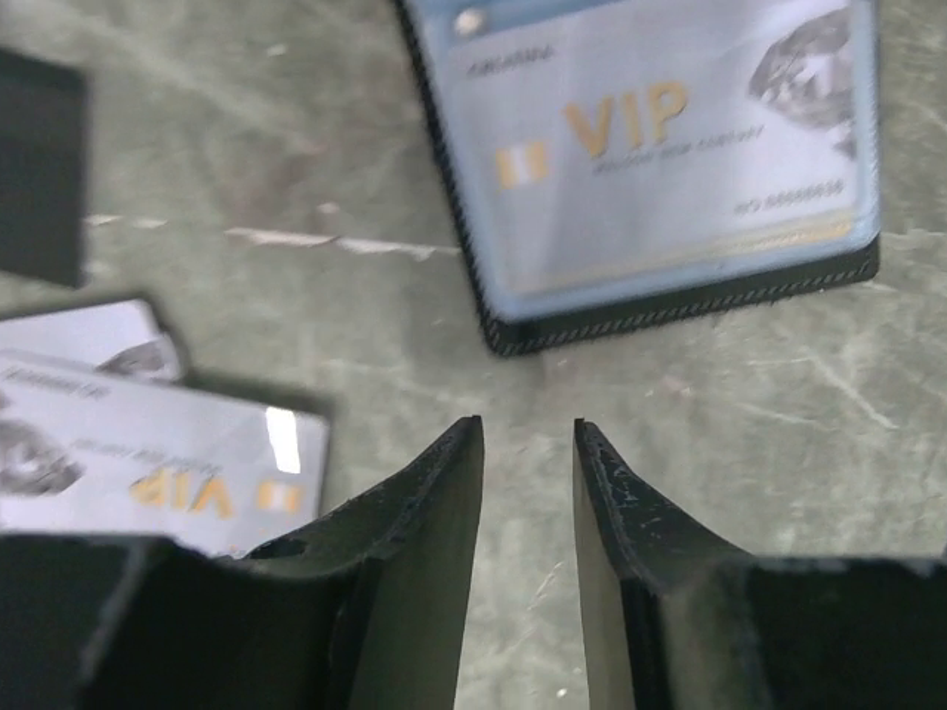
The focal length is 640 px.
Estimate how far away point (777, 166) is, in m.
0.148
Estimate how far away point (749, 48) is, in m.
0.140
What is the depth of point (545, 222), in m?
0.157
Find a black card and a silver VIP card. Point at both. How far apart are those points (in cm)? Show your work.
Black card: at (2, 178), depth ≈ 15.2 cm
Silver VIP card: at (668, 148), depth ≈ 14.7 cm
Offset in the image plane ≈ 15.9 cm
Depth offset = 15.2 − 14.7 = 0.5 cm
Straight-line distance = √(offset in the image plane² + depth offset²) = √(15.9² + 0.5²) = 15.9 cm
